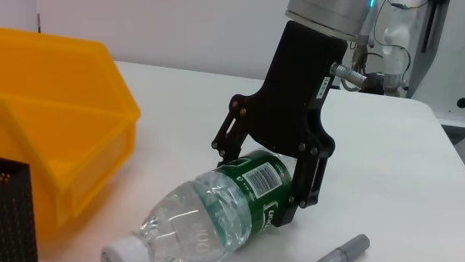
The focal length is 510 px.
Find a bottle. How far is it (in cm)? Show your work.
Location: (206, 218)
Edges: (181, 185), (222, 255)
Size in pixels = sqrt((222 - 181)^2 + (255 - 185)^2) = 81 px
Physical size: about 5.3 cm
Depth = focal length * physical size / size in pixels = 510 * 5.3 / 81 = 33.4 cm
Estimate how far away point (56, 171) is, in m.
0.460
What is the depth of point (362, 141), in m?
0.600
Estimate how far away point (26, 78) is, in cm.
45.1
